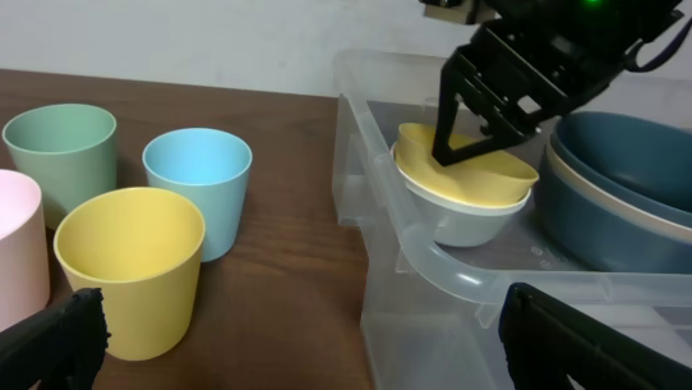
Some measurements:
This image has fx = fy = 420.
Project the fingertip-to-white bowl @ (x=471, y=223) vector onto the approach axis: how long is it, in centimetres? Format: JSON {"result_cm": 19.4}
Quick one: is the white bowl @ (x=471, y=223) leftward of the tool tip? Format: JSON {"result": false}
